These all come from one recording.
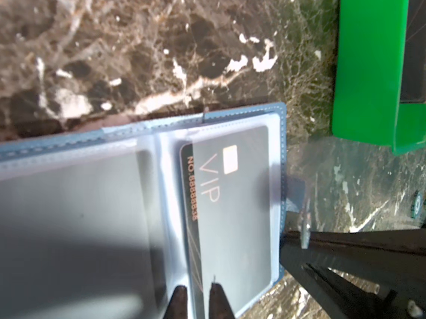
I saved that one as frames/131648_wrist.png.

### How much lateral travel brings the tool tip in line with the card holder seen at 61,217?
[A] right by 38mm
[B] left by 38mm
[B] left by 38mm

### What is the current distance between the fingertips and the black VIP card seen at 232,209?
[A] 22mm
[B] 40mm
[B] 40mm

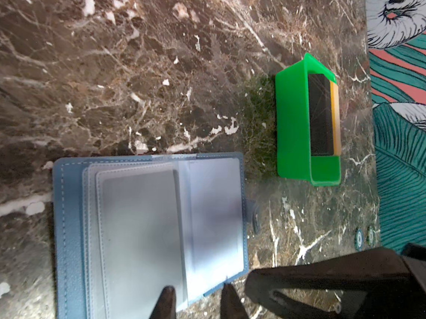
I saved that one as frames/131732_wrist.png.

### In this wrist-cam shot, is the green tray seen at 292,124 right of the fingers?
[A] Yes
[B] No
[A] Yes

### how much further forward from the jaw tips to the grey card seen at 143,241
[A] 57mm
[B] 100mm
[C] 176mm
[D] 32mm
[A] 57mm

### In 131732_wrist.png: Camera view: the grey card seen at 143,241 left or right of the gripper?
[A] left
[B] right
[A] left

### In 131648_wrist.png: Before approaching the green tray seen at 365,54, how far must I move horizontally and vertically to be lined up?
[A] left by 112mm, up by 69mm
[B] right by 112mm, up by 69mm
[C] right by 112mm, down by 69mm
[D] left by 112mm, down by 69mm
[B] right by 112mm, up by 69mm

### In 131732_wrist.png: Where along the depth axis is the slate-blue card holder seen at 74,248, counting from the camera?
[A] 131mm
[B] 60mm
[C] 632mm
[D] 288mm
[A] 131mm

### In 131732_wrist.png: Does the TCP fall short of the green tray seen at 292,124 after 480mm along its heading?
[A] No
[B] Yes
[A] No

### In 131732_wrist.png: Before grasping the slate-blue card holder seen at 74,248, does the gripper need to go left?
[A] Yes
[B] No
[A] Yes

